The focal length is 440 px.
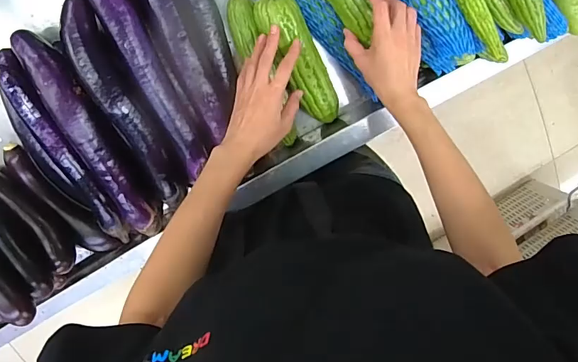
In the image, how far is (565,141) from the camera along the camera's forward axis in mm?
1504

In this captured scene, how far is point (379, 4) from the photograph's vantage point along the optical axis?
47.2 centimetres

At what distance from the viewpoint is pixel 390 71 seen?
0.485 m

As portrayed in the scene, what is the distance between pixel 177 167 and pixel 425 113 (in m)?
0.331

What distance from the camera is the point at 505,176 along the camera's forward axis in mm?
1486

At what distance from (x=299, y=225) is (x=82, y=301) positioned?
426 millimetres

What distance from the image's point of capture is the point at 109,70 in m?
0.515

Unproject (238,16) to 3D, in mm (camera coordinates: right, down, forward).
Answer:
(-61, -224, 563)

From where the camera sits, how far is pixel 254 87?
1.733ft

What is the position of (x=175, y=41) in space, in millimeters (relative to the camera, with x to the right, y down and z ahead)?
(-140, -184, 536)

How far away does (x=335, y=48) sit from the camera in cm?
58.8

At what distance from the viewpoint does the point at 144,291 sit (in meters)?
0.412

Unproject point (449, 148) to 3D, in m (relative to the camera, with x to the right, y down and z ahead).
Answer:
(0.181, -0.041, 0.469)

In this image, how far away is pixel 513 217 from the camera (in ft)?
4.343
